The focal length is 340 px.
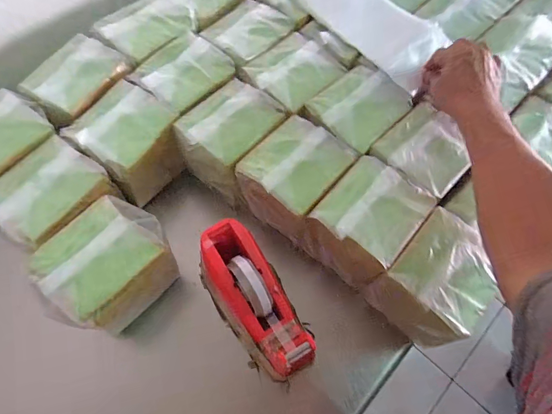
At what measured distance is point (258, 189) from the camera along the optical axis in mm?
459

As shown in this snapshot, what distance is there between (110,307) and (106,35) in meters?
0.424

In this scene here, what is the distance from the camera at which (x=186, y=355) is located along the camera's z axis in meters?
0.518

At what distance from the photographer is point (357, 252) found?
42.2cm

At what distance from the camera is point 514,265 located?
0.318 m

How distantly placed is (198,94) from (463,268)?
1.412 ft

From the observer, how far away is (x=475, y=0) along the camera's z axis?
25.18 inches

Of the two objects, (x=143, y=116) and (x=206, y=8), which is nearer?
(x=143, y=116)

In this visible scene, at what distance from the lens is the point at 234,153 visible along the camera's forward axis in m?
0.478

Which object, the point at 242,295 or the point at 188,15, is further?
the point at 188,15

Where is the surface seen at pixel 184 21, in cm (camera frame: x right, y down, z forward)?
(-15.1, -29.8, 57.8)

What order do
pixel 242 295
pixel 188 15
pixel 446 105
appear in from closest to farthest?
1. pixel 242 295
2. pixel 446 105
3. pixel 188 15

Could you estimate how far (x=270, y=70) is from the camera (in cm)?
53.8

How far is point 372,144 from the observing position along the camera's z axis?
19.72 inches

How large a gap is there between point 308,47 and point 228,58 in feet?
0.416

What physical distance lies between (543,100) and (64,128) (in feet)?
2.305

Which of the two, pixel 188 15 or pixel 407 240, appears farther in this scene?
pixel 188 15

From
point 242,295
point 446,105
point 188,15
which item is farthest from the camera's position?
point 188,15

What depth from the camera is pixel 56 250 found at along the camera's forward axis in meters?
0.393

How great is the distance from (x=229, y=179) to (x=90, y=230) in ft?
0.622

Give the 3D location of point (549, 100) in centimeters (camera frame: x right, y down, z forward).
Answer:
(40.5, -15.4, 54.8)

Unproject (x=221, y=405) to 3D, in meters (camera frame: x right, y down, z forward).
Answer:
(-0.084, 0.303, 0.497)

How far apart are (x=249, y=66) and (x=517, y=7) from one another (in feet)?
1.602
